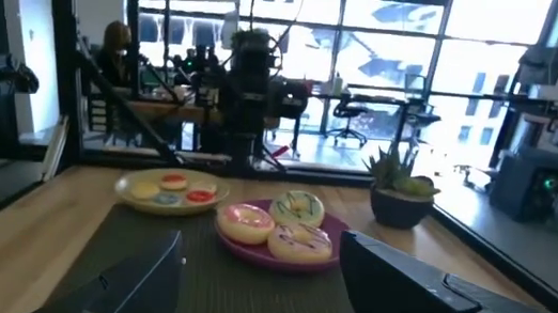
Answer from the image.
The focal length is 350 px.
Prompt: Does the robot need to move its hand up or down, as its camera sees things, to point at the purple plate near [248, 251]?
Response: Down

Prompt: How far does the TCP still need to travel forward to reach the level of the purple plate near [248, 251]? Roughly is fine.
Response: 29cm

